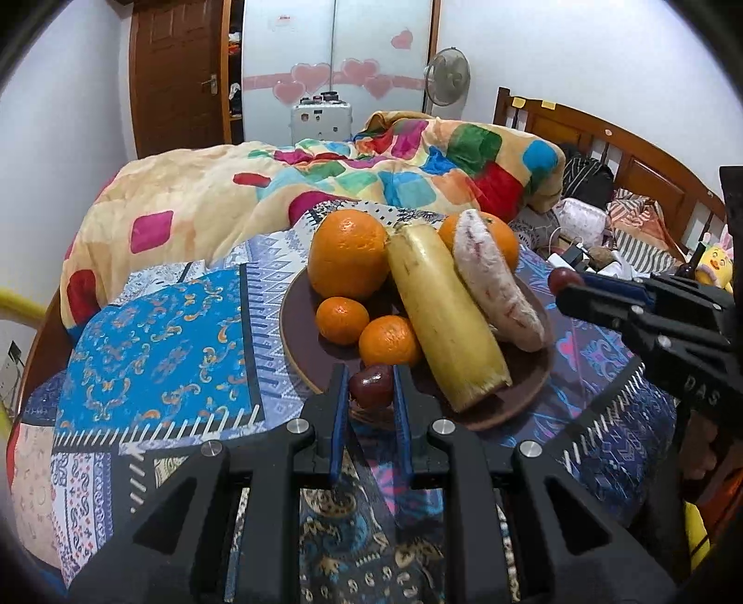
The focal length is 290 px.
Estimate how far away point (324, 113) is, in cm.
138.3
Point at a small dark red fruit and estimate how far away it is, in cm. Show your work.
Location: (372, 386)
Opposite edges: (371, 365), (371, 408)
Span in pixels = 408 - 365 = 43 px
True span: about 1.8 cm
Distance = focal length * true span / span in pixels = 290 * 1.8 / 43 = 12.1 cm
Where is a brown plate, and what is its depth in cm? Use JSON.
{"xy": [308, 351], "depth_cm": 16.8}
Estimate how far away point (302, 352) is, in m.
0.165
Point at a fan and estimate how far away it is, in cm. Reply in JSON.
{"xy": [447, 72], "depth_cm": 129.2}
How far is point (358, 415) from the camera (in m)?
0.129
